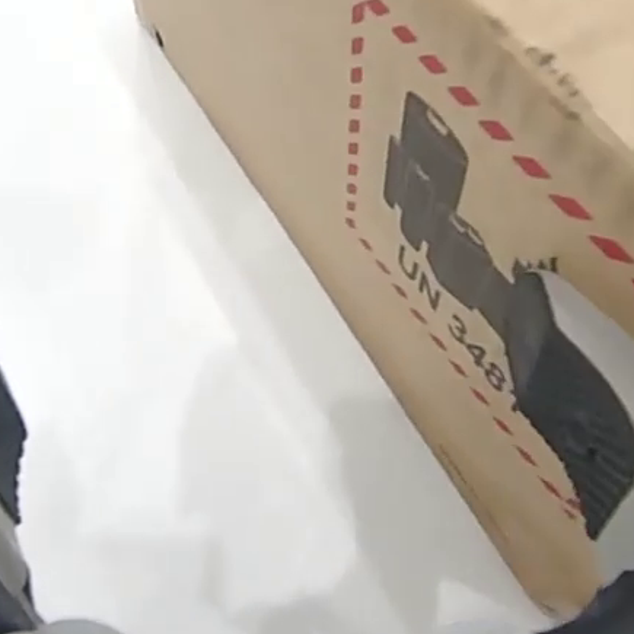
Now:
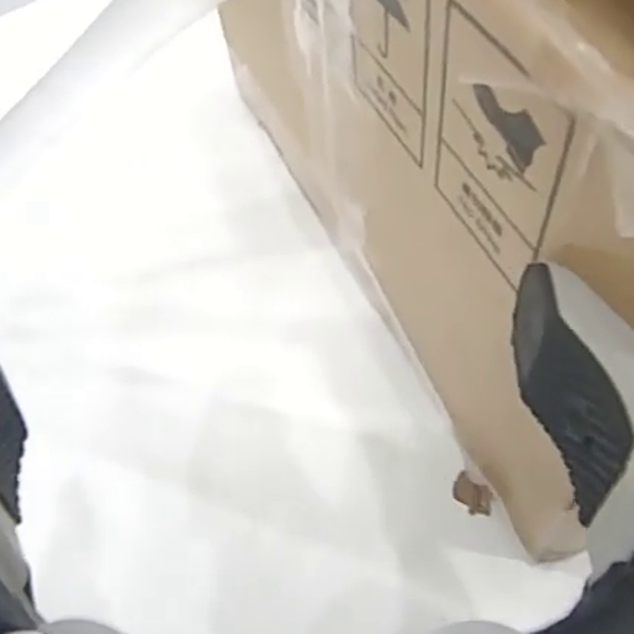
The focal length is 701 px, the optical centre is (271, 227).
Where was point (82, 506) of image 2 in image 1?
[80, 326]
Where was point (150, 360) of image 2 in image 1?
[164, 217]
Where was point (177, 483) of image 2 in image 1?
[166, 324]
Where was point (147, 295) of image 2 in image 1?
[174, 160]
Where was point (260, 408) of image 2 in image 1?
[252, 277]
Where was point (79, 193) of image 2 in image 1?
[129, 57]
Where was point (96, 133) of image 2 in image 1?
hidden
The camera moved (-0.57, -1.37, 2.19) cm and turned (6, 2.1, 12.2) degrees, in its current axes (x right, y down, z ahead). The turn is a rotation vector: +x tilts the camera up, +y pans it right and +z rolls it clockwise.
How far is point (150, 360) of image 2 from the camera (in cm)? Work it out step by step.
Match in image 1: (164, 217)
Lens distortion: small
With the camera's turn undone = (164, 217) rotated by (-6, -2.1, -12.2) degrees = (145, 316)
Disparity in y = 316 − 360 = -44 px
Pixels from centre = 316 − 227 = 89 px
Depth = (focal length × move down − pixels from centre × move ahead) / disparity = (701 × (-1.37) − 89 × 2.19) / (-44) = (-960.37 − 194.91) / (-44) = -1155.28 / (-44) = 26.3 cm
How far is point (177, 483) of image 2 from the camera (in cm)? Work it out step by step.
Match in image 1: (166, 324)
Lens distortion: small
With the camera's turn undone = (166, 324) rotated by (-6, -2.1, -12.2) degrees = (169, 424)
Disparity in y = 424 − 483 = -59 px
Pixels from centre = 424 − 227 = 197 px
Depth = (focal length × move down − pixels from centre × move ahead) / disparity = (701 × (-1.37) − 197 × 2.19) / (-59) = (-960.37 − 431.43) / (-59) = -1391.8 / (-59) = 23.6 cm
